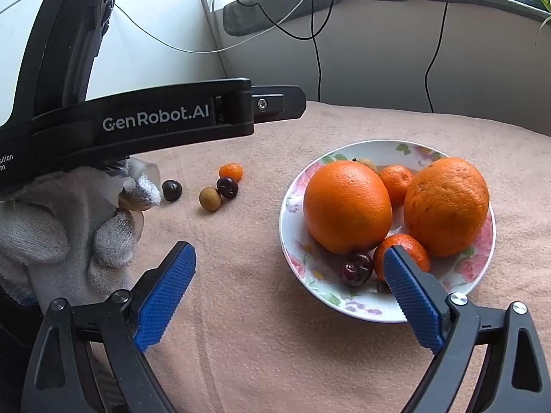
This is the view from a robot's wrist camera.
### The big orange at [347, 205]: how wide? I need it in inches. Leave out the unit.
2.4

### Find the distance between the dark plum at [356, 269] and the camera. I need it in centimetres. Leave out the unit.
14.5

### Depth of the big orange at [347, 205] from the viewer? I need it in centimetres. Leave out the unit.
15.3

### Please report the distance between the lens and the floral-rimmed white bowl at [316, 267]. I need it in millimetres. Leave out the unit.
166

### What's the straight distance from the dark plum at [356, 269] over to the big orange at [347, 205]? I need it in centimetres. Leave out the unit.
4.1

